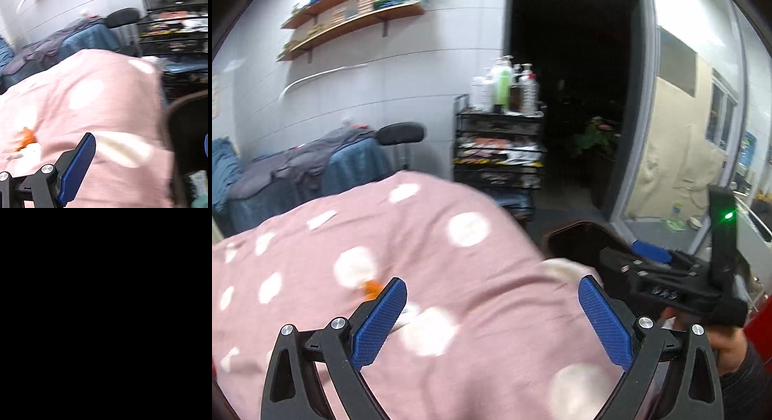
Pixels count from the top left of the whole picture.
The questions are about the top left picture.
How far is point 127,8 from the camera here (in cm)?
114.1

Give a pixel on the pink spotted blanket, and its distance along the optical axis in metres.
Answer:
[91,100], 0.300 metres

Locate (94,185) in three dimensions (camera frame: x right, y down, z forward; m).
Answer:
(-0.014, 0.085, 0.166)

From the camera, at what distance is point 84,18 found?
1.27m

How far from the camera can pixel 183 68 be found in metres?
0.63

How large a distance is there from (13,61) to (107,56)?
1667mm

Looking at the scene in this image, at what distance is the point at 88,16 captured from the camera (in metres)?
1.45

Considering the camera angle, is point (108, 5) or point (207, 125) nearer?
point (207, 125)

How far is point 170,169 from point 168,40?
0.55 meters

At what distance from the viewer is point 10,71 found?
1.52m

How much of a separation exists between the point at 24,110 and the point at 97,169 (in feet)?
1.04

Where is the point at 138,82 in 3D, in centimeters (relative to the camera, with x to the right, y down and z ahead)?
(7.0, -4.4, 34.0)

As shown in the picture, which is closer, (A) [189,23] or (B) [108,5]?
(A) [189,23]

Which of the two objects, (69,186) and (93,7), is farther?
(93,7)

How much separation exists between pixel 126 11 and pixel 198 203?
124.8 centimetres

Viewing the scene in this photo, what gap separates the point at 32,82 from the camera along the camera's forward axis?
0.55 meters

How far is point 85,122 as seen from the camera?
253mm

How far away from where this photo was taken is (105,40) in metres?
1.25
